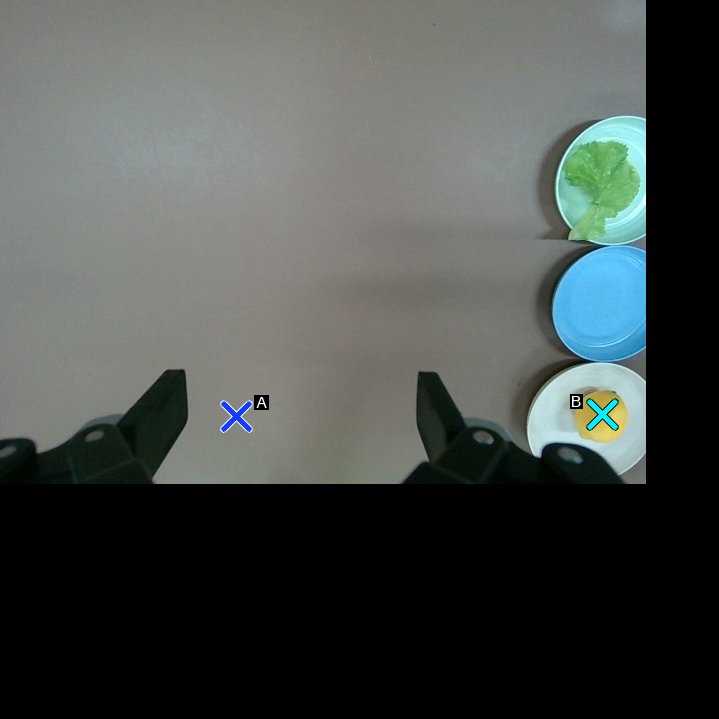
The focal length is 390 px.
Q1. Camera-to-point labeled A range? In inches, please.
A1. about 26 inches

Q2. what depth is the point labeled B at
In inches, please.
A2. about 25 inches

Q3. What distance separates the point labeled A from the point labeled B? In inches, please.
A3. about 24 inches

